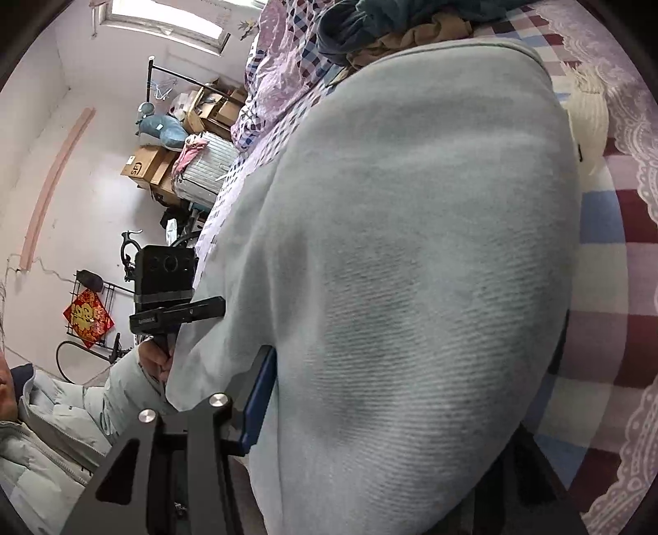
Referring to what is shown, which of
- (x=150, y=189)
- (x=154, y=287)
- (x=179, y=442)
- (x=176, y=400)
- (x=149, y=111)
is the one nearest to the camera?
(x=179, y=442)

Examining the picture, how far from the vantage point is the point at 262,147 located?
653 mm

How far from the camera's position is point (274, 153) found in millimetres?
480

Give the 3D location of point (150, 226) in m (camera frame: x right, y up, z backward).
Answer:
(-1.504, 0.512, -1.779)

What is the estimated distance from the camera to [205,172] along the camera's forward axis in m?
1.315

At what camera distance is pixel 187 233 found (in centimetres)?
170.9

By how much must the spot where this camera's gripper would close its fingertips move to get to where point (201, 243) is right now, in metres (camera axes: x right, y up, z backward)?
(-0.424, 0.182, -0.665)

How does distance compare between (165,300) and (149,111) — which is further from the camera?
(149,111)

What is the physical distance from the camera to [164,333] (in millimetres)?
264

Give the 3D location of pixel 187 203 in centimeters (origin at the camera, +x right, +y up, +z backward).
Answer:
(-105.3, 63.4, -167.9)

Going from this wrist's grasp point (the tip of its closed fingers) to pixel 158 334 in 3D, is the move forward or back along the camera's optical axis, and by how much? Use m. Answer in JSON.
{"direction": "forward", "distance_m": 0.147}

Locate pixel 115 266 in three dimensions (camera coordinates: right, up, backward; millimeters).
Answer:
(-1794, 162, -1630)

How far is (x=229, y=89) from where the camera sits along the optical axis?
127.0 centimetres

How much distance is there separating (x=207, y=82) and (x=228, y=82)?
160 mm

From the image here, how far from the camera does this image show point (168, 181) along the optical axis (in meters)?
1.508

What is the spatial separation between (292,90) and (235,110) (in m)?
1.050

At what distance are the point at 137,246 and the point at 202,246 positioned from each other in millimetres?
959

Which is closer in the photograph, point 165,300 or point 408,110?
point 408,110

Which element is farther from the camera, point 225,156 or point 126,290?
point 126,290

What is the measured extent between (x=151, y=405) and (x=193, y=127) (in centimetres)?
166.2

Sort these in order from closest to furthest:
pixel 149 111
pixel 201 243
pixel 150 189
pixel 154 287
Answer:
pixel 154 287
pixel 201 243
pixel 149 111
pixel 150 189

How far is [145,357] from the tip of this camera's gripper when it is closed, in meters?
0.309

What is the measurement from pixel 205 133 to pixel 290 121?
1173 millimetres

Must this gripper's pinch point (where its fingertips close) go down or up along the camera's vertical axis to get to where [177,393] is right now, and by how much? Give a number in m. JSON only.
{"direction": "down", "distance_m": 0.078}

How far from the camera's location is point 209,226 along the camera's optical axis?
2.672 feet

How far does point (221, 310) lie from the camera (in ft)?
0.704

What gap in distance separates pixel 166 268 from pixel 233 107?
1.532 metres
